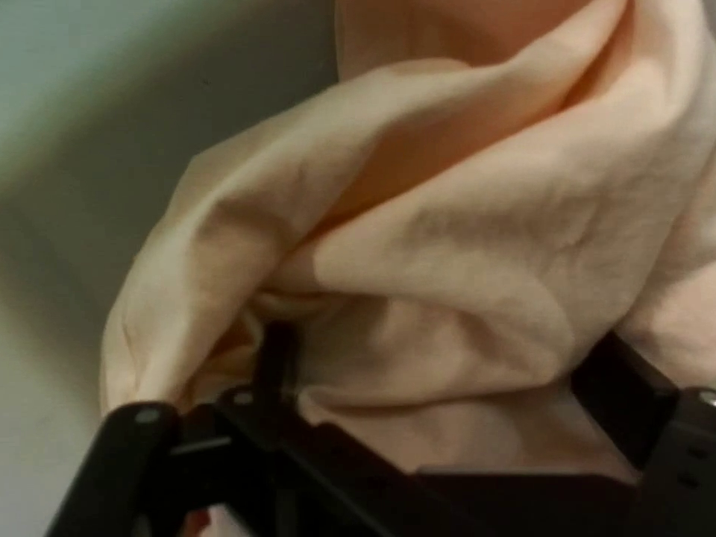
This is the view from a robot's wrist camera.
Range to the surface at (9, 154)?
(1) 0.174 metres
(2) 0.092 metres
(1) 0.174 metres
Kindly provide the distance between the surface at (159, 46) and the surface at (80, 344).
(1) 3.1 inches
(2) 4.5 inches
(2) 4.5 inches
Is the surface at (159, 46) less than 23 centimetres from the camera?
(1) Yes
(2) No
(1) Yes
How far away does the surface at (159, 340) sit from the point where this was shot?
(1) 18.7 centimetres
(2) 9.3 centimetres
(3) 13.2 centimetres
(3) 13.2 centimetres
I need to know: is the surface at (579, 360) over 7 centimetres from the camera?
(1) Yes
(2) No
(1) Yes
